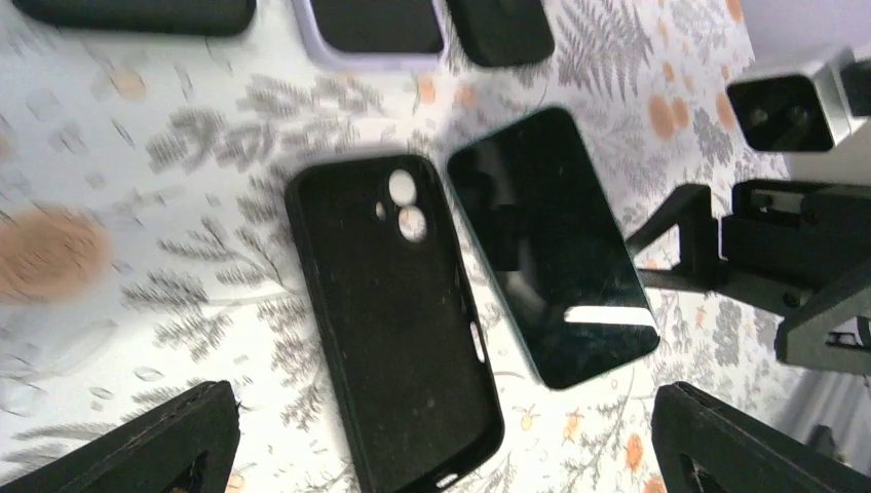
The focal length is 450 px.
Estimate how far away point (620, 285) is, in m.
0.24
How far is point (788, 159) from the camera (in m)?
0.59
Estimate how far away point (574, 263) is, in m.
0.24
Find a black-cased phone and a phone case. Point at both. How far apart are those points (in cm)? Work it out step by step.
Black-cased phone: at (524, 180), depth ≈ 23.1 cm
Phone case: at (388, 282), depth ≈ 20.2 cm
Difference in the image plane ≈ 8.4 cm
Depth difference = 23.1 - 20.2 = 2.9 cm
Total distance = √(difference in the image plane² + depth difference²) = √(8.4² + 2.9²) = 8.9 cm
